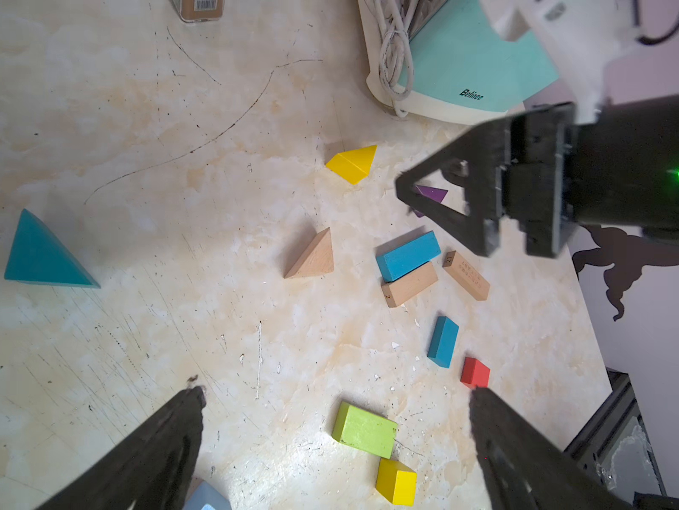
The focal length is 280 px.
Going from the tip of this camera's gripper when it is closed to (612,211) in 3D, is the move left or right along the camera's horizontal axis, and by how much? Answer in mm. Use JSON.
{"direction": "right", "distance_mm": 137}

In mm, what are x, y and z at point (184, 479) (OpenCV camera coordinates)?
(-48, 65, 89)

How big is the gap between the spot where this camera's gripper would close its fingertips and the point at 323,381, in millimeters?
188

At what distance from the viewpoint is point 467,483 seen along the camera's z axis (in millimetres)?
341

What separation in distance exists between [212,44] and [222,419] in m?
0.320

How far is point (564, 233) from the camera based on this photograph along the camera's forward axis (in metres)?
0.149

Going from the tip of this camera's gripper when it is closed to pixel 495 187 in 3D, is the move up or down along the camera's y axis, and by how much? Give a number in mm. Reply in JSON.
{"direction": "up", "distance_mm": 80}

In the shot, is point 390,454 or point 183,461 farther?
point 390,454

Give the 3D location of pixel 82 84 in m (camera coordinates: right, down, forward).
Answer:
(-0.201, -0.124, 0.210)

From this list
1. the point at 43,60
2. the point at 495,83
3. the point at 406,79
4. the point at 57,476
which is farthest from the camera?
the point at 495,83

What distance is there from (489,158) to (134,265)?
0.246 m

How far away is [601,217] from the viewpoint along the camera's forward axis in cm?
14.8

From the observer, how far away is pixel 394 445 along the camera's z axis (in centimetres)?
30.2

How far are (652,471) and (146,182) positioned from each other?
3.008ft

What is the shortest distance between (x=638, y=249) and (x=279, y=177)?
0.677 m

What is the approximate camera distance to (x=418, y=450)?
1.034 feet

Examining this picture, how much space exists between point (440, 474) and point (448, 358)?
115 millimetres

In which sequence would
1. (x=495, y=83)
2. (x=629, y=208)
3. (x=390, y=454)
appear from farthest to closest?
1. (x=495, y=83)
2. (x=390, y=454)
3. (x=629, y=208)

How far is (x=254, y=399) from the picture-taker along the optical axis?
24.0 cm

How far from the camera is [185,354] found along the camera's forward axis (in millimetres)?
219

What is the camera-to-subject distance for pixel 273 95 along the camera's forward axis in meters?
0.295

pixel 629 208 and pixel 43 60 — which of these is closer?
pixel 629 208

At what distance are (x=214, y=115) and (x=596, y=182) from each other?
0.935ft

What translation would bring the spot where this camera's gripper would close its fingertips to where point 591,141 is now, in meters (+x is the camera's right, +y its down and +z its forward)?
(0.128, -0.100, 0.047)

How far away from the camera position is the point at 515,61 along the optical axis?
0.340 m

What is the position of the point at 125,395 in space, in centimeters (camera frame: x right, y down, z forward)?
(-15.0, 9.1, 19.7)

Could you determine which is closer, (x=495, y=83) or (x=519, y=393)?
(x=495, y=83)
